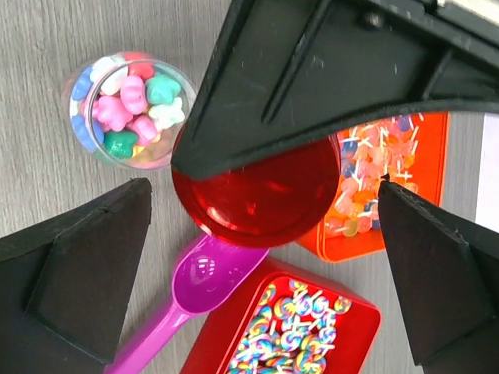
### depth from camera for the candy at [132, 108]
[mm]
246 millimeters.

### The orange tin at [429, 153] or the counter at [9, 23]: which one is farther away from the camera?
The orange tin.

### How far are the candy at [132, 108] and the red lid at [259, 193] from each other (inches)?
5.4 inches.

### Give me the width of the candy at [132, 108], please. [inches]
0.6 inches.

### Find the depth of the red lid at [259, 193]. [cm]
14.5 centimeters.

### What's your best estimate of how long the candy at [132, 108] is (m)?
0.024 meters.

